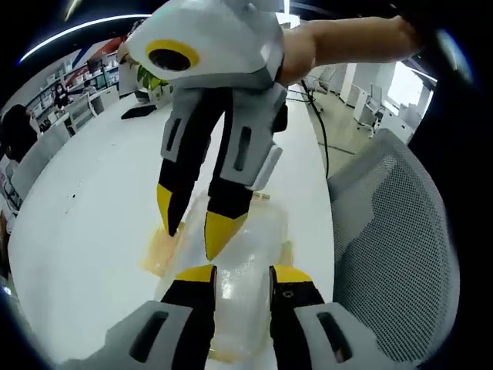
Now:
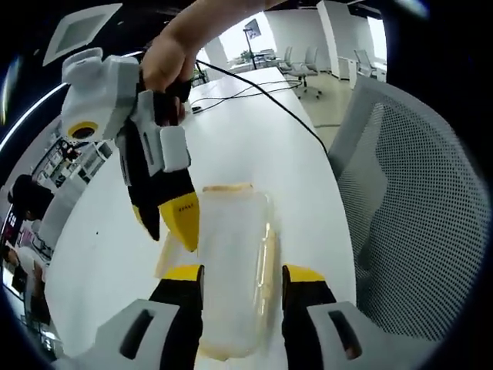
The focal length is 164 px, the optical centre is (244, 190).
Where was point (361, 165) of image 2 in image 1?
[356, 200]
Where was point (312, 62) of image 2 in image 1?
[326, 80]
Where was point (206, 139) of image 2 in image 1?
hidden
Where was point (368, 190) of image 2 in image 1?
[356, 223]
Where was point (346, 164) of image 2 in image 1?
[342, 195]
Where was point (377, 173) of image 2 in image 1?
[369, 212]
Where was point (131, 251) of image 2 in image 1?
[117, 228]
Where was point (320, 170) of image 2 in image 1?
[320, 194]
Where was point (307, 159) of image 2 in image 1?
[311, 180]
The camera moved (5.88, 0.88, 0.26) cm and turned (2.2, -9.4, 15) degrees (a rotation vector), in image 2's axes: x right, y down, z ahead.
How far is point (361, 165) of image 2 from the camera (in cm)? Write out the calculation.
In image 1: (356, 200)
Lens distortion: too large to triangulate
Depth by eye ≈ 21.9 cm
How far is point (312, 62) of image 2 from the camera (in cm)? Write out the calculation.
In image 1: (326, 80)
Lens distortion: too large to triangulate
Depth by eye ≈ 193.8 cm
